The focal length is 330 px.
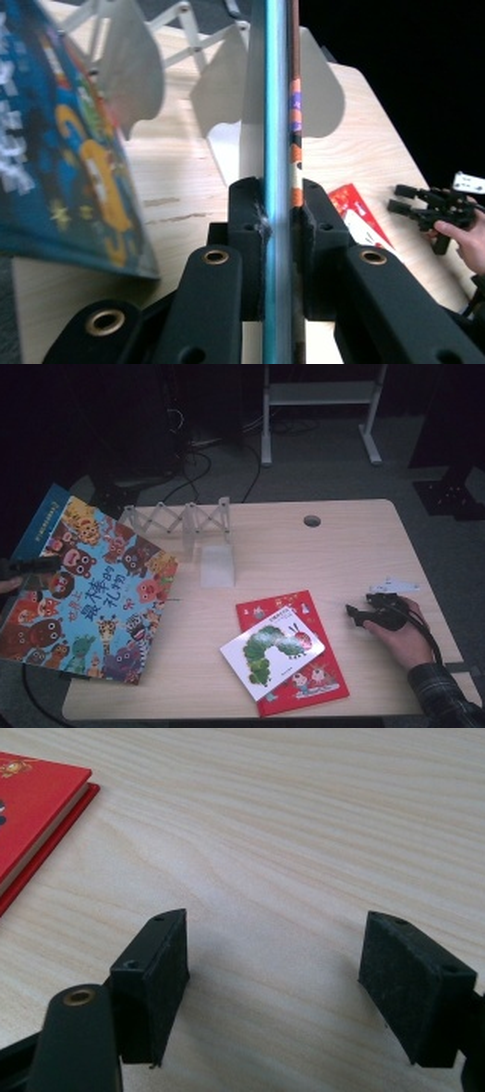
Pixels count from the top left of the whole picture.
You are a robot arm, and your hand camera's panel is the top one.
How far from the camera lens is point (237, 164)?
0.481 metres

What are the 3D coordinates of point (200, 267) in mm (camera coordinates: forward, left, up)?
(68, 9, -18)

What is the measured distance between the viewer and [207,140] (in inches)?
18.64

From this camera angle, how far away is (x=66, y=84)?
0.254m

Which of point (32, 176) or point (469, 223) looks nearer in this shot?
point (32, 176)

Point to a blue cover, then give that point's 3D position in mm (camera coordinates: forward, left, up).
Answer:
(37,152), at (168, 106, 15)

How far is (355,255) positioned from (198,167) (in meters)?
0.381

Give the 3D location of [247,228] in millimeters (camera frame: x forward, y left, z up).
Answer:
(82, -1, -11)

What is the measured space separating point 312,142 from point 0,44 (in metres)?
0.513

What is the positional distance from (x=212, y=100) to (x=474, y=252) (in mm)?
508

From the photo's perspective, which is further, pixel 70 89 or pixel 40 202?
pixel 70 89

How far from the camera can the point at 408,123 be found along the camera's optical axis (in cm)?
152.8

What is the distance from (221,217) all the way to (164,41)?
0.306 meters

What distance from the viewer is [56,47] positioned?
26.5cm

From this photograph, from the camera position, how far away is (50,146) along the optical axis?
18.7cm

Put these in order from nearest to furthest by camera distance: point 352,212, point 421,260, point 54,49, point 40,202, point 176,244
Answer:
1. point 40,202
2. point 54,49
3. point 176,244
4. point 352,212
5. point 421,260

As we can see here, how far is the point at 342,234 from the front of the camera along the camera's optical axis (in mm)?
76

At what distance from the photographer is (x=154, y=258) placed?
34.1 cm
